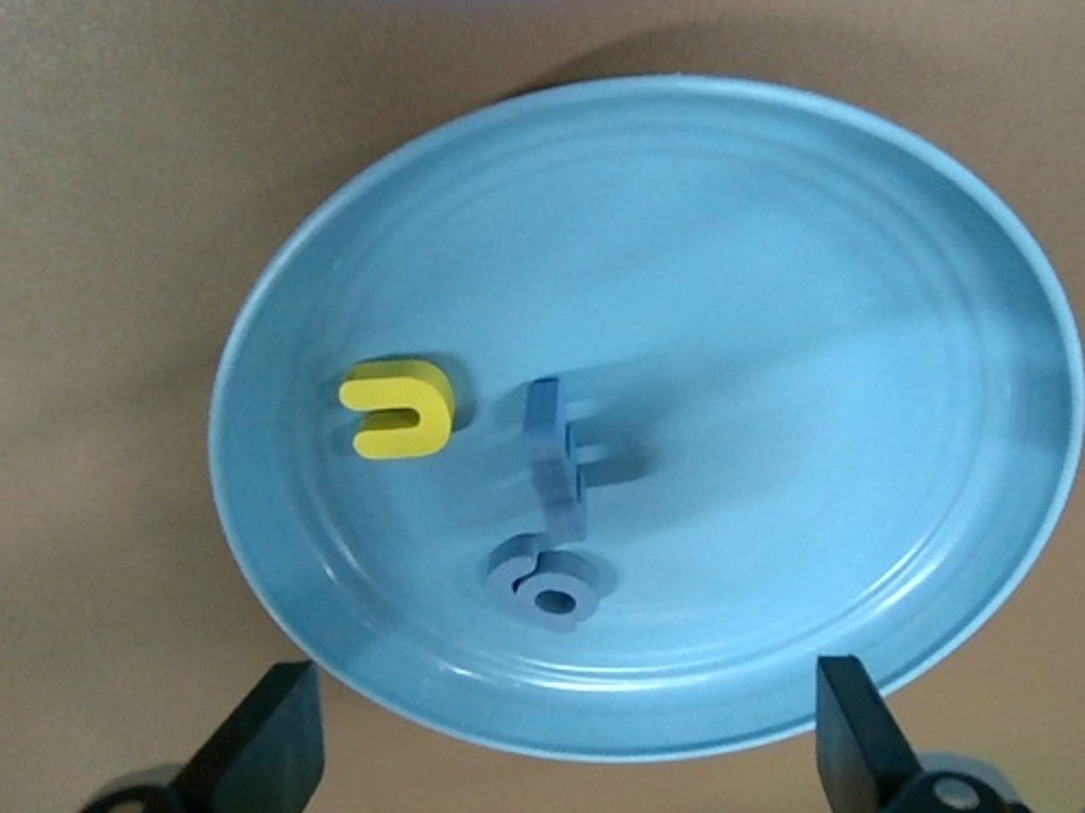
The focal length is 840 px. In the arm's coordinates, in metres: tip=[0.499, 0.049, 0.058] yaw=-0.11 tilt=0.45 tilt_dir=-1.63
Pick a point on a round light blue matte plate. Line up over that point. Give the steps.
Round light blue matte plate: at (968, 272)
Spot straight below the gripper: (575, 500)
Offset right in the image ≈ 0.087 m
Offset up in the image ≈ 0.058 m
Image right, in the arm's axes = (cos(yaw), sin(yaw)) = (cos(-0.11), sin(-0.11)) = (0.994, -0.110)
Image up, in the arm's axes = (-sin(yaw), cos(yaw)) = (0.110, 0.994)
Move = offset right * image right + offset up * image up = 0.087 * (0.994, -0.110) + 0.058 * (0.110, 0.994) = (0.093, 0.048) m
Goal = tip + move = (0.499, 0.049) + (0.093, 0.048) = (0.592, 0.097) m
Length of the move = sqrt(0.093^2 + 0.048^2) = 0.105 m
Already lined up (within 0.02 m)? 0.105 >= 0.02, so no
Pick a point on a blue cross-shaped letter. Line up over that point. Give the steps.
Blue cross-shaped letter: at (559, 457)
Spot straight below the gripper: (575, 500)
Offset right in the image ≈ -0.003 m
Offset up in the image ≈ 0.014 m
Image right, in the arm's axes = (cos(yaw), sin(yaw)) = (cos(-0.11), sin(-0.11)) = (0.994, -0.110)
Image up, in the arm's axes = (-sin(yaw), cos(yaw)) = (0.110, 0.994)
Move = offset right * image right + offset up * image up = -0.003 * (0.994, -0.110) + 0.014 * (0.110, 0.994) = (-0.001, 0.014) m
Goal = tip + move = (0.499, 0.049) + (-0.001, 0.014) = (0.498, 0.063) m
Length of the move = sqrt((-0.001)^2 + 0.014^2) = 0.014 m
Already lined up (within 0.02 m)? 0.014 < 0.02, so yes
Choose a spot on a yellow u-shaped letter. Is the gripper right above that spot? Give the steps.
Yellow u-shaped letter: at (398, 411)
Spot straight below the gripper: (575, 500)
Offset right in the image ≈ -0.041 m
Offset up in the image ≈ 0.023 m
Image right, in the arm's axes = (cos(yaw), sin(yaw)) = (cos(-0.11), sin(-0.11)) = (0.994, -0.110)
Image up, in the arm's axes = (-sin(yaw), cos(yaw)) = (0.110, 0.994)
Move = offset right * image right + offset up * image up = -0.041 * (0.994, -0.110) + 0.023 * (0.110, 0.994) = (-0.038, 0.027) m
Goal = tip + move = (0.499, 0.049) + (-0.038, 0.027) = (0.461, 0.076) m
Length of the move = sqrt((-0.038)^2 + 0.027^2) = 0.047 m
Lined up (within 0.02 m)? 0.047 >= 0.02, so no
